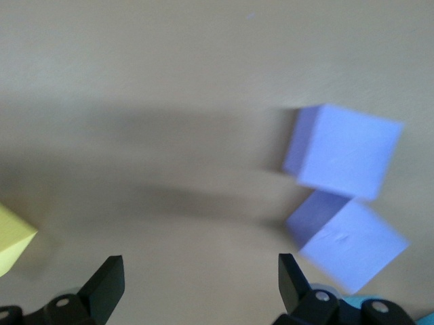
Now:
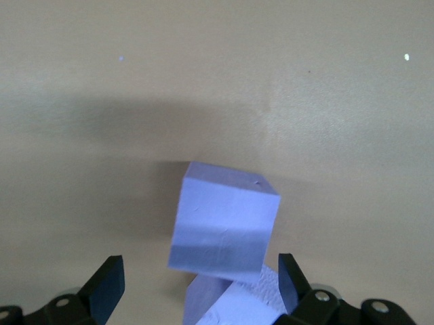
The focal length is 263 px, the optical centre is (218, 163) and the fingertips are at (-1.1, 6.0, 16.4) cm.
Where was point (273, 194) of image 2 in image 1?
[394, 123]
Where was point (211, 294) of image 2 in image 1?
[325, 213]
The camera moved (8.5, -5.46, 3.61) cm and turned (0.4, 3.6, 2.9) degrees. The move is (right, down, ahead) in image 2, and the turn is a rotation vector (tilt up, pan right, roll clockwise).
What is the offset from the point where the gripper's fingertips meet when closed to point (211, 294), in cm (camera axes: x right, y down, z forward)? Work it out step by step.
In image 1: (325, 213)
Lens distortion: small
Without the rotation = (325, 213) rotated by (-0.4, -3.6, -2.9) degrees = (309, 209)
Shift in x = 309 - 211 = 98 px
Pixels from centre = 309 - 218 = 91 px
Depth = (focal length * move right - pixels from centre * move ahead) / shift = (263 * 8.5 - 91 * 3.61) / 98 = (2235.5 - 328.51) / 98 = 1906.99 / 98 = 19.5 cm
Right of the camera = (x - centre x) * depth / focal length = (211 - 218) * 19.5 / 263 = -0.5 cm
Down from the camera = (y - centre y) * depth / focal length = (294 - 163) * 19.5 / 263 = 9.7 cm
From the fingertips = (right, down, depth) - fingertips = (-0.5, 9.7, 19.5) - (-1.1, 6.0, 16.4) = (0.6, 3.7, 3.1) cm
Between the fingers? no
